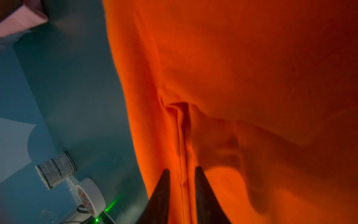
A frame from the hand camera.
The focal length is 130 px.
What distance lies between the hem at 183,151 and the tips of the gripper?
1.9 cm

